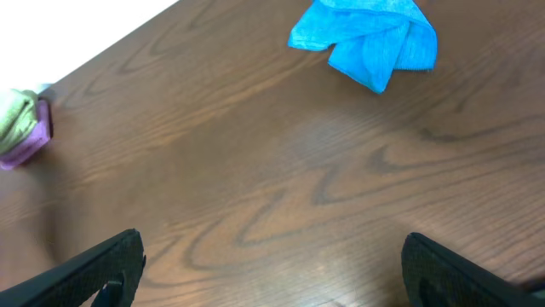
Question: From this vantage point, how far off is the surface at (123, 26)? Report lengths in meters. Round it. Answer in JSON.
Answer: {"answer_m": 0.70}

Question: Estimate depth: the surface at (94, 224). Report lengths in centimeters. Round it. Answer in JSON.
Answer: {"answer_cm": 53}

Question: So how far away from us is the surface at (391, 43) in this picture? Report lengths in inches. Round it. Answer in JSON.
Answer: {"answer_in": 16}

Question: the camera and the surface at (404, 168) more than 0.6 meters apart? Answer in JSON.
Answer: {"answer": false}

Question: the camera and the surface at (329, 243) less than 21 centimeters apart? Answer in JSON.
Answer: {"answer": false}

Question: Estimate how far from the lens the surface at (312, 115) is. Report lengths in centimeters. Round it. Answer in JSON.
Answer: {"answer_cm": 44}

